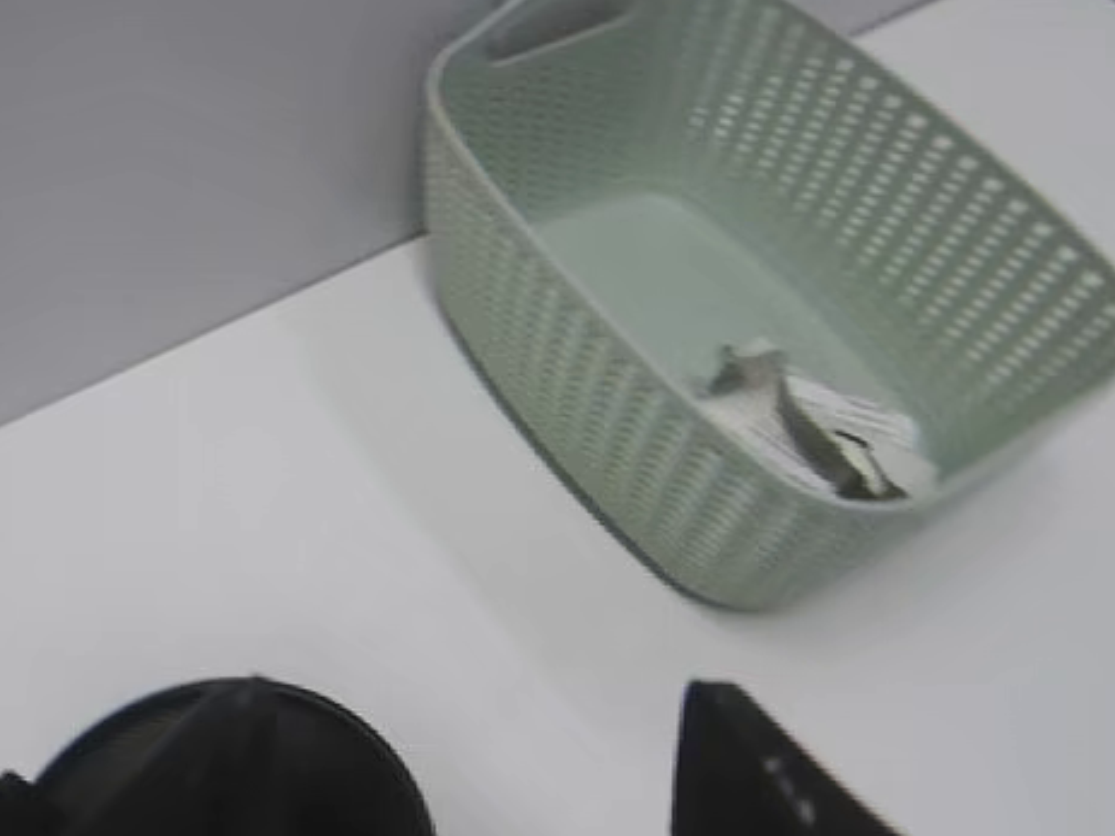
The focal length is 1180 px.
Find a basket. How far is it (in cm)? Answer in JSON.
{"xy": [677, 177], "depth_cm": 46.4}
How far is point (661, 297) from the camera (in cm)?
43.8
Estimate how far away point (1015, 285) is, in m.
0.37
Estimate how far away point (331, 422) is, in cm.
38.7
